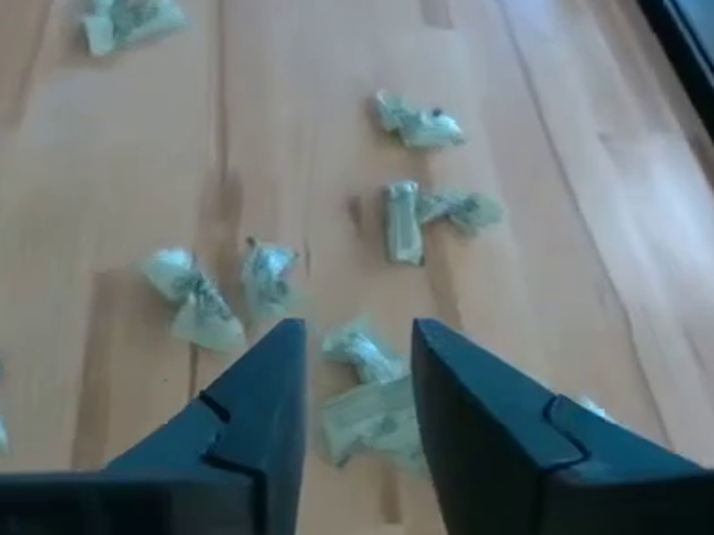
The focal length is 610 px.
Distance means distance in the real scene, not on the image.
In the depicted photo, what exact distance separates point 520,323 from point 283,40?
0.729 feet

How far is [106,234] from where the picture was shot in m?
0.278

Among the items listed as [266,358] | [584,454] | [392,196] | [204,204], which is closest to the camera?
[584,454]

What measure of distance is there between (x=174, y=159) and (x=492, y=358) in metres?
0.256

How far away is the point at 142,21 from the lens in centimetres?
34.6

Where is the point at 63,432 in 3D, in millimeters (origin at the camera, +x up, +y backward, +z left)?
(-64, -232, 114)

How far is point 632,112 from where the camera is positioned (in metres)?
0.442

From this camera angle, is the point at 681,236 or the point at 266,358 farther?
the point at 681,236

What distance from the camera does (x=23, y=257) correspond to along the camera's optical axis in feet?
0.858

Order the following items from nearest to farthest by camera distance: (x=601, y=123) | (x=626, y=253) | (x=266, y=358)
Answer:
(x=266, y=358), (x=626, y=253), (x=601, y=123)

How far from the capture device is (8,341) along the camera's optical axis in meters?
0.242

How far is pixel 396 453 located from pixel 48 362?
0.489 feet

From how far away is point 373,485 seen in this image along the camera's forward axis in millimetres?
257

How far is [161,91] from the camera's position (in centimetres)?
33.1

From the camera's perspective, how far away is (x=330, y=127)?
0.353 meters

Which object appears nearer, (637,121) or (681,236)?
(681,236)

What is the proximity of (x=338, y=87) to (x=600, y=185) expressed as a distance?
0.174 meters

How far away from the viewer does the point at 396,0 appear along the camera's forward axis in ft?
1.424

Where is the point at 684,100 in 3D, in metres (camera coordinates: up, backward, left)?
(0.124, -0.467, -0.243)

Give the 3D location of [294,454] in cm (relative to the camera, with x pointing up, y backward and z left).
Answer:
(-2.5, -8.3, 0.8)

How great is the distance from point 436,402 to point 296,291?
0.649 feet

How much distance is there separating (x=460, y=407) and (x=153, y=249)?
0.226 meters

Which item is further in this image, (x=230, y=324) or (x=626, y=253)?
(x=626, y=253)
